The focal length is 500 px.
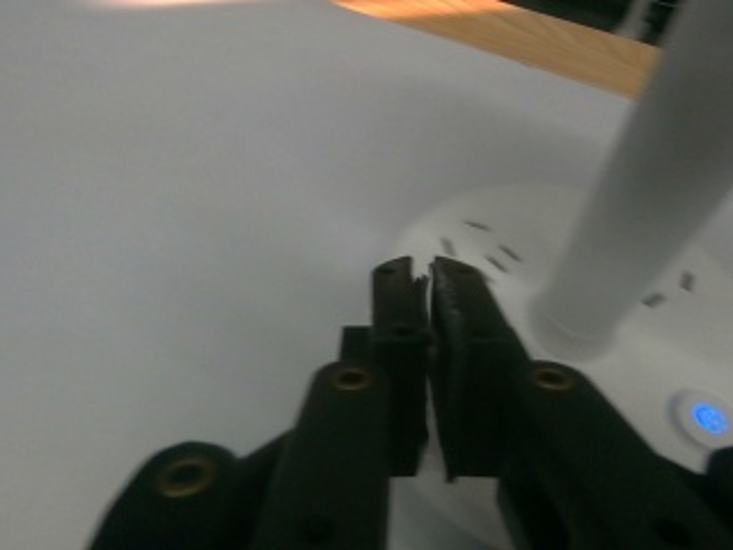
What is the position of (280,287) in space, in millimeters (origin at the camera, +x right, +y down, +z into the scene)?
(-31, 5, 182)

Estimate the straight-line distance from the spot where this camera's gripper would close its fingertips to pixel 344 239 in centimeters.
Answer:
8.8

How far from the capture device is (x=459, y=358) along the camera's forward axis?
75 mm

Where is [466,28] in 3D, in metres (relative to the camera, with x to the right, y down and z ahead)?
(0.063, -0.155, 0.311)

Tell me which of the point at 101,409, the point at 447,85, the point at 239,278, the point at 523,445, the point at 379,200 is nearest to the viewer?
the point at 523,445

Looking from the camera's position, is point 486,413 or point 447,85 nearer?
point 486,413

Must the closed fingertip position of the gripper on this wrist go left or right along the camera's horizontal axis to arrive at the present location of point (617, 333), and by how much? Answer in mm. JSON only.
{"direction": "right", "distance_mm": 57}

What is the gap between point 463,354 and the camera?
0.075 m

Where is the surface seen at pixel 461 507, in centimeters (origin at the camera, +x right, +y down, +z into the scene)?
(1.9, 4.7, 9.9)

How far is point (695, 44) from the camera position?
7.0cm

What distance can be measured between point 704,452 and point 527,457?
8.5 cm

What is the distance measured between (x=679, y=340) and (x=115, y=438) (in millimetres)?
166

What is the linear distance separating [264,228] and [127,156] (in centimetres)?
7.8

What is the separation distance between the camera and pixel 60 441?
0.150 meters

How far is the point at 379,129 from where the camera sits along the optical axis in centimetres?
23.4

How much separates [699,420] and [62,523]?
17.0 centimetres

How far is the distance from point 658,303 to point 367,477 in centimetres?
12.5

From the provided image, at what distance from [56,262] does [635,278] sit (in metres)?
0.193

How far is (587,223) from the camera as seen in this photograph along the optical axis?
4.16 inches

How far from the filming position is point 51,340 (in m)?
0.169

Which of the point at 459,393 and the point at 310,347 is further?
the point at 310,347

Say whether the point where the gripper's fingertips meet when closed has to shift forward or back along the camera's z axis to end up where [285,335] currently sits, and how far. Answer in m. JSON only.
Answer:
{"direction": "forward", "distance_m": 0.058}

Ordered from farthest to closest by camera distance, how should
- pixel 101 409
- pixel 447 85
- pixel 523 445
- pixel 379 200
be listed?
pixel 447 85
pixel 379 200
pixel 101 409
pixel 523 445

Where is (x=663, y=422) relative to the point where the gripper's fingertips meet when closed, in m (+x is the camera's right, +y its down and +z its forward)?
(0.064, 0.030, 0.010)

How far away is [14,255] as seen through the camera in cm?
19.0

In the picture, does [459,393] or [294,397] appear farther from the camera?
[294,397]

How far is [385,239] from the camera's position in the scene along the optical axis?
0.642 feet
